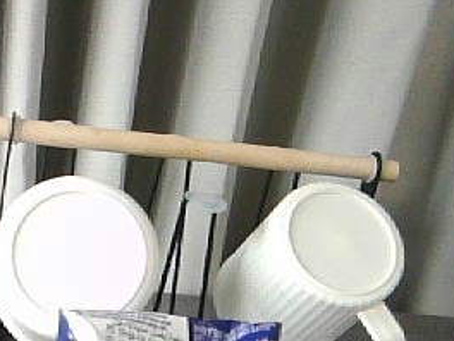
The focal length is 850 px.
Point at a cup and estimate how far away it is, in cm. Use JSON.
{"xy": [317, 269], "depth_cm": 44.9}
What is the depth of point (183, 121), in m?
0.665
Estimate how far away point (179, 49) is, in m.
0.654
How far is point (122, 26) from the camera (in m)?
0.615
